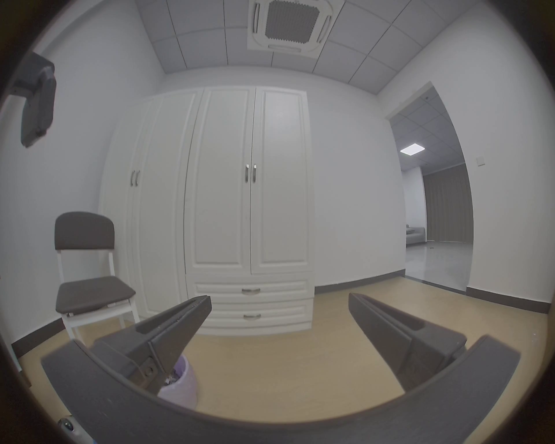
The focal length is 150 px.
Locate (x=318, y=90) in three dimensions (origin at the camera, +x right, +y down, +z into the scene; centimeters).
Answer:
(56.8, -179.2, 159.4)

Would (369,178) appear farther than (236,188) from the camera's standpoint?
Yes

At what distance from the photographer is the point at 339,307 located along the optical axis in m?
1.19

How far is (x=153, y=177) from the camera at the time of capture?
30.28 inches

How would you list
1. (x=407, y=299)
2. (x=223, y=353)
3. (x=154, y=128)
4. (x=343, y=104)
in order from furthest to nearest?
(x=343, y=104), (x=407, y=299), (x=154, y=128), (x=223, y=353)

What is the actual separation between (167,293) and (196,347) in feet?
1.25

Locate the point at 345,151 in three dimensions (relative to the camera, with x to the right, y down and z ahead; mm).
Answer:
(815, -850, 1606)

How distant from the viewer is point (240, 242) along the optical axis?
0.85m

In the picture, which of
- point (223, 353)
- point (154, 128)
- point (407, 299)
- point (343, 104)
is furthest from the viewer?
point (343, 104)

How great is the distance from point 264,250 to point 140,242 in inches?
31.96

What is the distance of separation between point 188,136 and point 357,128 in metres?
1.98

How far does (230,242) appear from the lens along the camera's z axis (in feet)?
2.77

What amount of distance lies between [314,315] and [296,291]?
425 mm

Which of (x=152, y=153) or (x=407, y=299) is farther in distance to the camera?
(x=407, y=299)

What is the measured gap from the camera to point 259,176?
878 mm

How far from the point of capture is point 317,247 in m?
1.52

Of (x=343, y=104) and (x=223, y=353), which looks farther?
(x=343, y=104)

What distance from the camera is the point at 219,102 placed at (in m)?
0.85

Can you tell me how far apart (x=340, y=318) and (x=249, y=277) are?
81.6 cm

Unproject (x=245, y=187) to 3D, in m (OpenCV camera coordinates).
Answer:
(-0.189, -0.205, 0.863)

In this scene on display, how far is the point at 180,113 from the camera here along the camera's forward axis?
800mm

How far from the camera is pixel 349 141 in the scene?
5.323ft

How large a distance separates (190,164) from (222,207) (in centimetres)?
35.3
